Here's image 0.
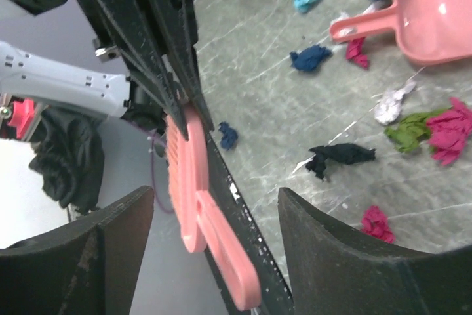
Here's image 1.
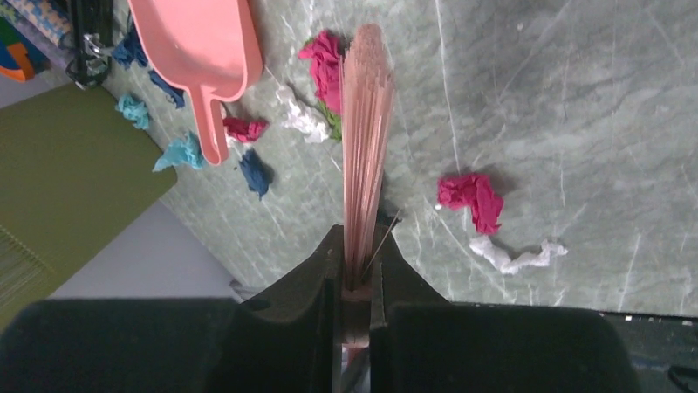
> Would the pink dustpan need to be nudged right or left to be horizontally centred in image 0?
left
